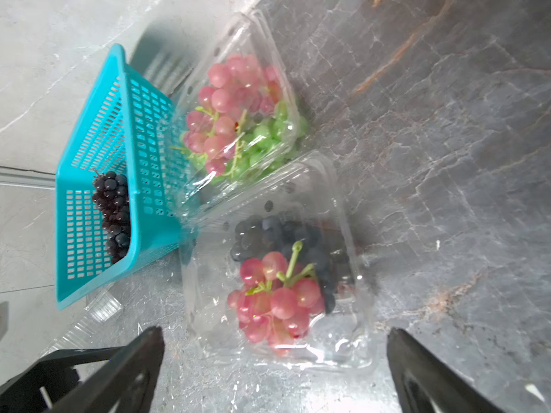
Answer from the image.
[request] The spot at pixel column 431, row 35 — depth (cm)?
[reply] 17.3
[request] How far from the camera would you say the spot at pixel column 131, row 357 is (cm)?
[reply] 7.0
[request] As seen in the photo, which lies farther from the camera: the spot at pixel column 117, row 108 or the spot at pixel column 106, row 64?
[reply] spot at pixel column 117, row 108
[request] Can you see whether the spot at pixel column 280, row 143 or the spot at pixel column 72, row 150 is farther from the camera?
[reply] spot at pixel column 72, row 150
